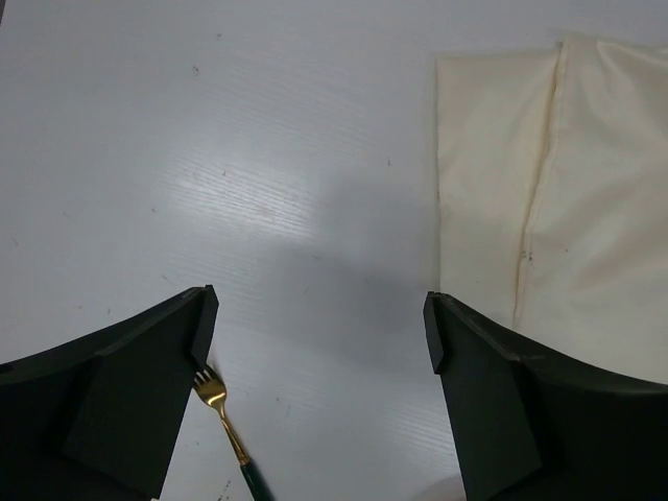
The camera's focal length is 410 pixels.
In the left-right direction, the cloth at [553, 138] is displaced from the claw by 0.180 m right.
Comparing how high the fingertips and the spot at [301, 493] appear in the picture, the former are higher.
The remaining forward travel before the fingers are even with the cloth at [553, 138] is 0.197 m.
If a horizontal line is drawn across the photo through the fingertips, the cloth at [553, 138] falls above it.
